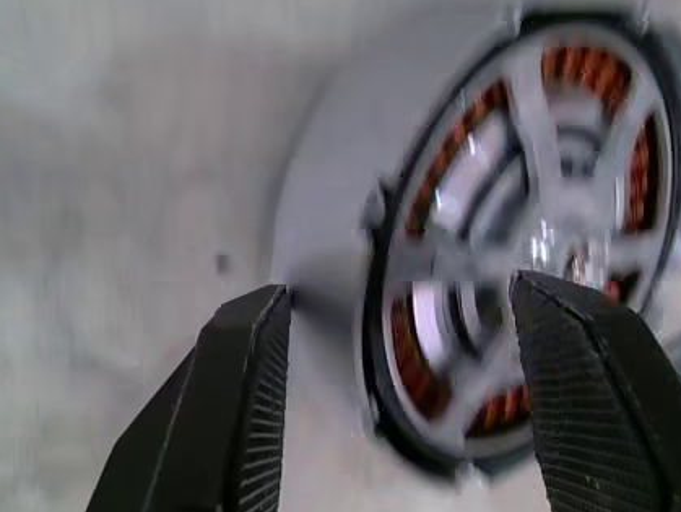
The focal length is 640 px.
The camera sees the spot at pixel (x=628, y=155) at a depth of 127 millimeters.
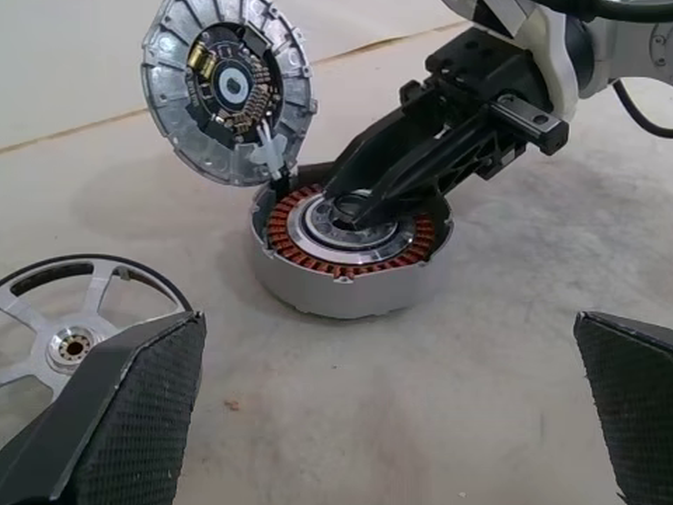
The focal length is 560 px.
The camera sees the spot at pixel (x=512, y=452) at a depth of 192 millimeters.
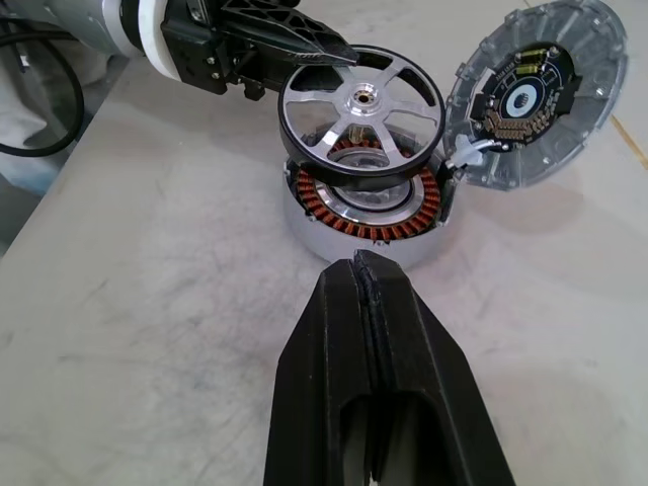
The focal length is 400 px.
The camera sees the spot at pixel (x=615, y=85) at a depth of 154 millimeters.
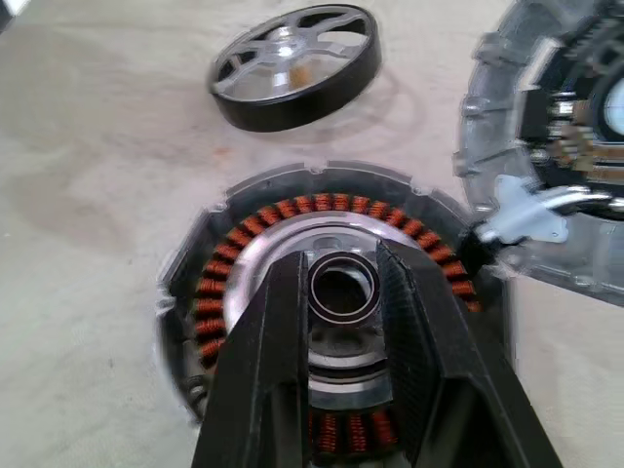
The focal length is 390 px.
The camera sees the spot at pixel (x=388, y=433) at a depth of 84 millimeters.
